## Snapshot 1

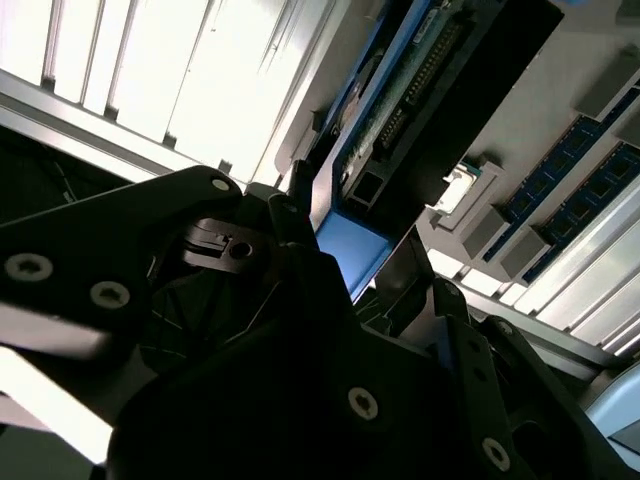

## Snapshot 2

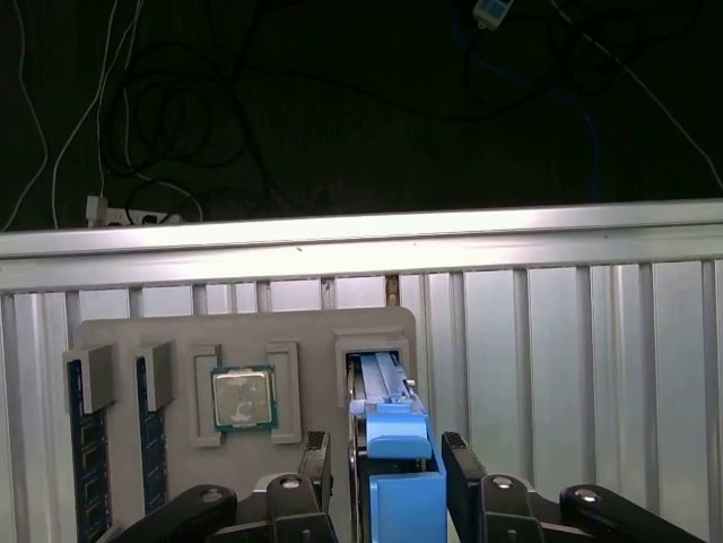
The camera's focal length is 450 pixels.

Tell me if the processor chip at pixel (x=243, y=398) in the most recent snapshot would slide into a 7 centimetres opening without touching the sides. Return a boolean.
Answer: True
